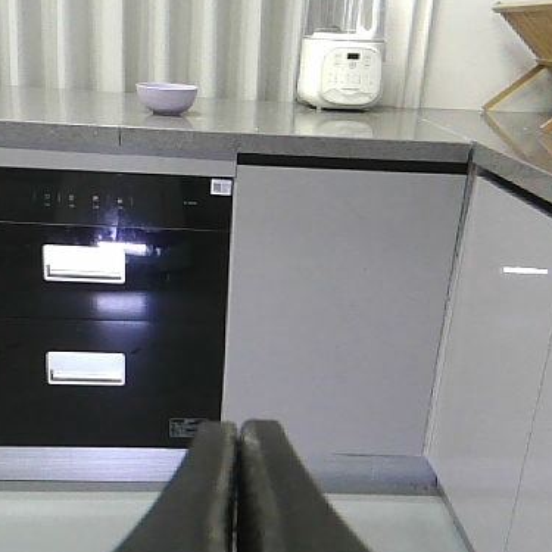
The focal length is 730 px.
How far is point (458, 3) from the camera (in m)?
1.947
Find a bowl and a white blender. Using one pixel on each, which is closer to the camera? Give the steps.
Bowl: pixel (164, 97), depth ≈ 154.3 cm
White blender: pixel (345, 31), depth ≈ 183.4 cm
Compare the depths: 154.3 < 183.4
Closer: bowl
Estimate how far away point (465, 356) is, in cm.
144.5
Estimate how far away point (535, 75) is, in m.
1.981
